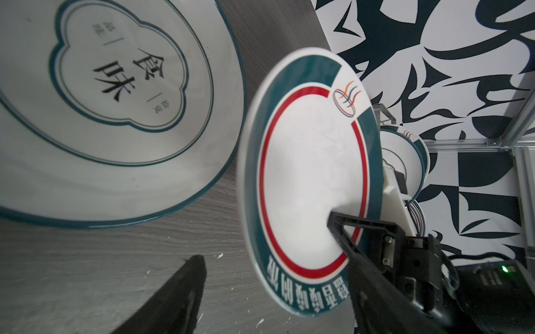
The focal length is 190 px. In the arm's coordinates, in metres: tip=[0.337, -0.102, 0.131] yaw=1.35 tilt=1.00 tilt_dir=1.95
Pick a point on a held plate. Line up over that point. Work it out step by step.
Held plate: at (304, 173)
Spot straight below the gripper: (167, 224)
Gap right in the image ≈ 0.075 m
Gap up in the image ≈ 0.041 m
Image right, in the arm's axes = (cos(yaw), sin(yaw)) = (cos(1.35), sin(1.35)) = (0.219, 0.976)
Image up, in the arm's axes = (-sin(yaw), cos(yaw)) = (-0.976, 0.219)
Move = gap right · image right + gap up · image up = 0.075 · (0.219, 0.976) + 0.041 · (-0.976, 0.219) = (-0.024, 0.082) m
Target = tip + move = (0.337, -0.102) + (-0.024, 0.082) = (0.313, -0.020) m
Length of the move = √((-0.024)² + 0.082²) = 0.085 m
Lined up already (within 0.02 m)? 0.085 ≥ 0.02, so no
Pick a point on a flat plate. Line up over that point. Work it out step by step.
Flat plate: at (101, 101)
Spot straight below the gripper: (167, 224)
Gap right in the image ≈ -0.047 m
Gap up in the image ≈ 0.089 m
Image right, in the arm's axes = (cos(yaw), sin(yaw)) = (cos(1.35), sin(1.35)) = (0.219, 0.976)
Image up, in the arm's axes = (-sin(yaw), cos(yaw)) = (-0.976, 0.219)
Move = gap right · image right + gap up · image up = -0.047 · (0.219, 0.976) + 0.089 · (-0.976, 0.219) = (-0.097, -0.026) m
Target = tip + move = (0.337, -0.102) + (-0.097, -0.026) = (0.240, -0.128) m
Length of the move = √((-0.097)² + (-0.026)²) = 0.100 m
Lined up already (within 0.02 m)? 0.100 ≥ 0.02, so no
